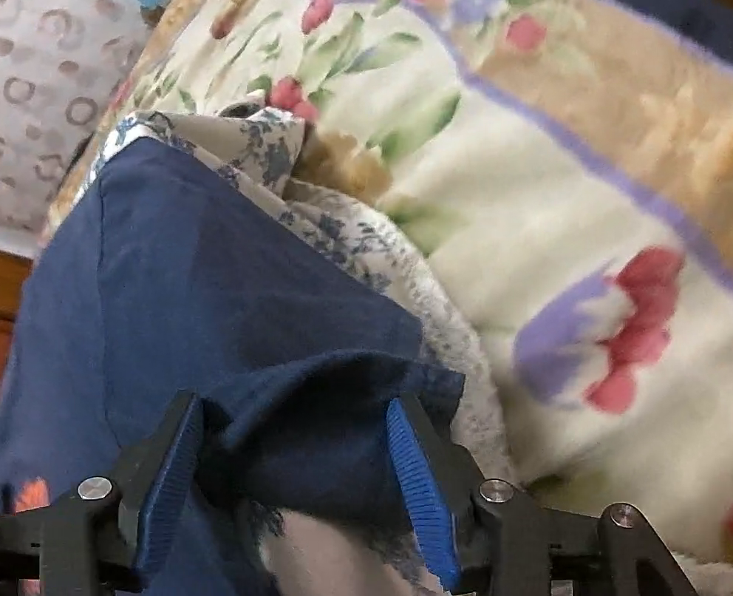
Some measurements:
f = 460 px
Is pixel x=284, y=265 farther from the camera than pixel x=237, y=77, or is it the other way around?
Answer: pixel x=237, y=77
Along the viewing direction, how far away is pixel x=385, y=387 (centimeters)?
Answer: 12
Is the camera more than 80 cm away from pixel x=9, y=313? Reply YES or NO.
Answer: YES
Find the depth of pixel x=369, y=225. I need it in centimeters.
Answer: 42
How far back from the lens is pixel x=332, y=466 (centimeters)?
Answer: 11
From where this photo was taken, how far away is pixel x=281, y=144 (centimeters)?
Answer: 46
